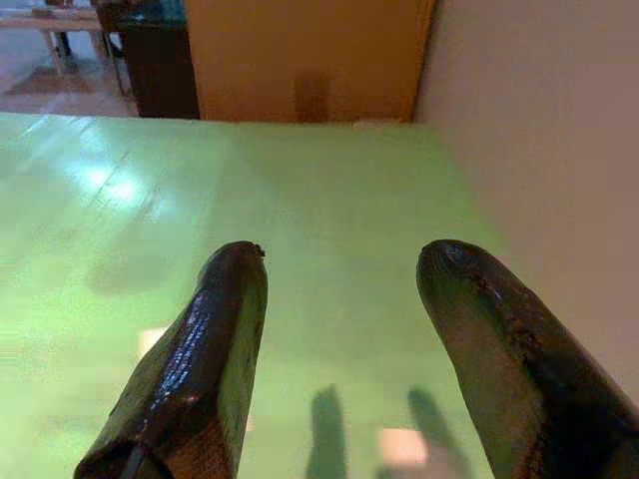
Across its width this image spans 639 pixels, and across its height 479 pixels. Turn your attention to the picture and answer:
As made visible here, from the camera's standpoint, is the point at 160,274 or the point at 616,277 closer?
the point at 616,277

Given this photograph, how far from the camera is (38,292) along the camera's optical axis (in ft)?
0.914

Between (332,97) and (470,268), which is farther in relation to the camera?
(332,97)

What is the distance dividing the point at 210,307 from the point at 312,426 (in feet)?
0.566

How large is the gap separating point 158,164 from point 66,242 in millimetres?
139

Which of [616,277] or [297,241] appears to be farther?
[297,241]

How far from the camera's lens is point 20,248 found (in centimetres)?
31.2

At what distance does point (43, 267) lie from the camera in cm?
29.8

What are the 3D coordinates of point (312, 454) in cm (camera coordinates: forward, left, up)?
(20.6, 0.4, -11.1)

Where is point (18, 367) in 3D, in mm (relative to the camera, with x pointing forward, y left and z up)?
(234, 174, -76)

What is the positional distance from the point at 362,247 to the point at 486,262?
251mm

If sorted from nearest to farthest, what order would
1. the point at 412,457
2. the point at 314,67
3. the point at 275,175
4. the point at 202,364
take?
1. the point at 202,364
2. the point at 412,457
3. the point at 275,175
4. the point at 314,67

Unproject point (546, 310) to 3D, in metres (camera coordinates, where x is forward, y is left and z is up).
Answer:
(0.069, -0.039, -0.013)

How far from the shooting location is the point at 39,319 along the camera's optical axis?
0.857 ft

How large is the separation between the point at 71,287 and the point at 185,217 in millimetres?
106

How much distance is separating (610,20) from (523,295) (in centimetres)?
26.9

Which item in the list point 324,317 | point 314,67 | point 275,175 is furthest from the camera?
point 314,67

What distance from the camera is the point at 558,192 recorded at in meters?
0.292

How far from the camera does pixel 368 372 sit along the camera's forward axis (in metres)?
0.242

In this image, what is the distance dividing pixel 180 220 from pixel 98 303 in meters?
0.103

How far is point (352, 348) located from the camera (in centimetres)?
25.4

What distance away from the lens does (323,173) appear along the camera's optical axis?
0.424m

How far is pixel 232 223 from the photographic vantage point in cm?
35.2
